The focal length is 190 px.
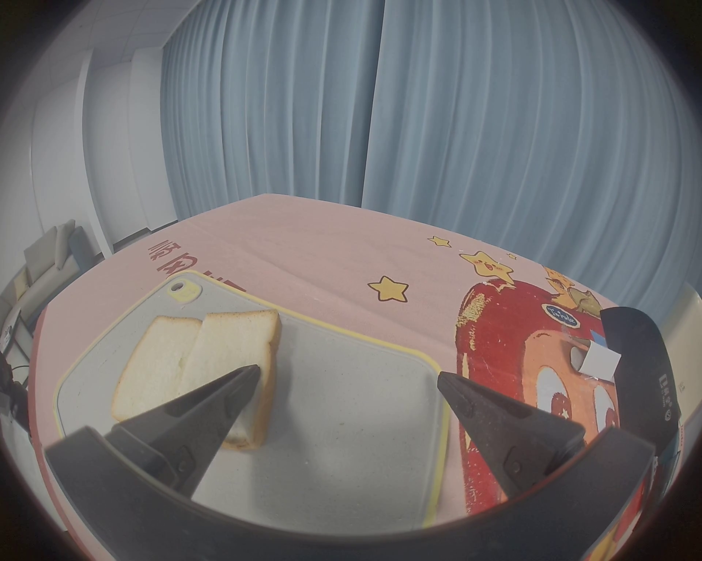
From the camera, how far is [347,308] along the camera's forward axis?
14.7cm

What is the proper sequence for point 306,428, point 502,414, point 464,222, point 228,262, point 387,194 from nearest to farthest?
point 502,414, point 306,428, point 228,262, point 464,222, point 387,194

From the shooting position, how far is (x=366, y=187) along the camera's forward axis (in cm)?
77.3

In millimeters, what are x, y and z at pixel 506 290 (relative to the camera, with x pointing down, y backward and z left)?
(12, -182, -180)

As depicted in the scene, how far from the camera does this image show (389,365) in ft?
0.351

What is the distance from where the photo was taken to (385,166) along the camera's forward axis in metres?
0.724

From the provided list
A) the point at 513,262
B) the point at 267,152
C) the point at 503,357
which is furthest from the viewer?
the point at 267,152

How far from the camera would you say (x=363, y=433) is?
75mm

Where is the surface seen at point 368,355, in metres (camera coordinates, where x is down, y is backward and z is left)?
(0.046, -0.112, -0.011)

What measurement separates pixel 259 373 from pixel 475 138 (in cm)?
87.1

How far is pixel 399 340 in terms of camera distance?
125mm

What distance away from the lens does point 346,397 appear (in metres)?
0.090

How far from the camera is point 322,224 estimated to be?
28.3 cm

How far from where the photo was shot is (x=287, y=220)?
0.971 feet

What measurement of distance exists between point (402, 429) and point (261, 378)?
7.5 centimetres

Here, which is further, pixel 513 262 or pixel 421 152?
pixel 421 152

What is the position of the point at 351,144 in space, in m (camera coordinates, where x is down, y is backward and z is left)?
(-0.589, -0.716, -0.006)

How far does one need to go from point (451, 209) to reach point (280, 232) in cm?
72.7

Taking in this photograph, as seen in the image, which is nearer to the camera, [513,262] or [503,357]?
[503,357]

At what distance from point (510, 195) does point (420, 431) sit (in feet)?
2.770

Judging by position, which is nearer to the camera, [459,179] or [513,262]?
[513,262]

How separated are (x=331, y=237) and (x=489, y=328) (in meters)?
0.204

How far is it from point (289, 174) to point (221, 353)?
1.137 meters
